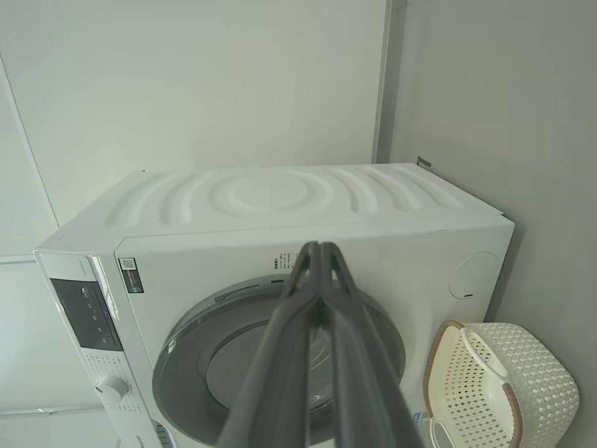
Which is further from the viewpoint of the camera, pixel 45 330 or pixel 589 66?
pixel 45 330

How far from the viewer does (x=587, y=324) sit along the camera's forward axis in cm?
38.7

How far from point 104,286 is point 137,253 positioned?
0.072 metres

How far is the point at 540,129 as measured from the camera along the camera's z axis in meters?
0.472

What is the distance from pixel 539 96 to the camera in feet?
1.556

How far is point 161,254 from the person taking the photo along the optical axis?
43.7cm

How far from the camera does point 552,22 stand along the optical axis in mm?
452

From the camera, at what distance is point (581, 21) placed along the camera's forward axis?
0.409 m

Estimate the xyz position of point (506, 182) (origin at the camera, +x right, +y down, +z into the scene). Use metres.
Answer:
(0.369, -0.075, 0.535)

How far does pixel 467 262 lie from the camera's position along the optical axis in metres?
0.499

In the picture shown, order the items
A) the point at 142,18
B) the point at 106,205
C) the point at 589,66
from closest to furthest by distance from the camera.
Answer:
the point at 589,66, the point at 106,205, the point at 142,18

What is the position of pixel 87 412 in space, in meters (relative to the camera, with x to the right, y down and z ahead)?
(-0.931, 0.832, 1.301)

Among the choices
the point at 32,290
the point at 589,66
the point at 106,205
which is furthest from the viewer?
the point at 32,290

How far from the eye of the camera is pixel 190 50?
904 mm

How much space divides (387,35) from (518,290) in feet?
2.767

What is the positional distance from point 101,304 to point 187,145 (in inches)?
25.54

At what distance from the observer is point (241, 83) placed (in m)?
0.941

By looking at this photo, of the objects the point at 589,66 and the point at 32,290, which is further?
the point at 32,290

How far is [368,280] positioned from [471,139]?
38.0 cm

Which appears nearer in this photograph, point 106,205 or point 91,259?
point 91,259

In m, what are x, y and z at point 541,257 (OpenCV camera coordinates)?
(0.384, 0.053, 0.462)

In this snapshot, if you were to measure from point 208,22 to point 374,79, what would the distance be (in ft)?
1.682

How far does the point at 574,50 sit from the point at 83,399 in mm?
1886
